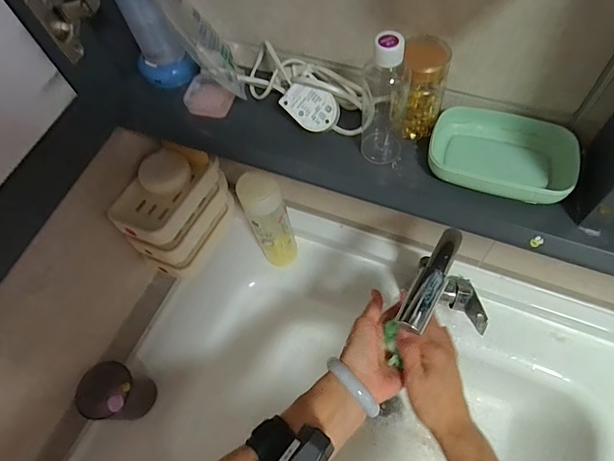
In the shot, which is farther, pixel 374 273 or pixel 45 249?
pixel 374 273

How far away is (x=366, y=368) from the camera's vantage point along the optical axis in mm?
401

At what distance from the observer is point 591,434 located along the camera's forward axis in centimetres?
54.2

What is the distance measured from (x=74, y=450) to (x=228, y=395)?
217mm

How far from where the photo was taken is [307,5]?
1.217 feet

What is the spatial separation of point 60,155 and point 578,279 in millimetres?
652

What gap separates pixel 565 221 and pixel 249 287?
0.493 meters

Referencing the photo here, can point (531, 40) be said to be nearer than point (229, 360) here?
Yes

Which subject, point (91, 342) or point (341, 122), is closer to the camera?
point (341, 122)

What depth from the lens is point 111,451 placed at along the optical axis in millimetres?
575

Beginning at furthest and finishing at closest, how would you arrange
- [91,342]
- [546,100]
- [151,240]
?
[91,342] > [151,240] > [546,100]

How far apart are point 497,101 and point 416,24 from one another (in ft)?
0.344

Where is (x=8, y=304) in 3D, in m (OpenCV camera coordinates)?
(-0.300, 0.075, 0.422)

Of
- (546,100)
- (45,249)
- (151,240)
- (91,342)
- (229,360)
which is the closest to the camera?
(546,100)

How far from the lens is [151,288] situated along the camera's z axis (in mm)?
642

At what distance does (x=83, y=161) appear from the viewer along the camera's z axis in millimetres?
402

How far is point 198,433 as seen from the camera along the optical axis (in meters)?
0.632

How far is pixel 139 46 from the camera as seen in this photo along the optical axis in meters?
0.441

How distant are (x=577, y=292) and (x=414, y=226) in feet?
0.843

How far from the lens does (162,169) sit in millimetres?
538

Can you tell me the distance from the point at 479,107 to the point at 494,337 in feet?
1.292

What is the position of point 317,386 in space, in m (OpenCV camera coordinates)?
(0.012, 0.158, 0.402)

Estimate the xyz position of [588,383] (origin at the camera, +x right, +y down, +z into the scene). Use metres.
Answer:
(0.428, 0.233, 0.571)
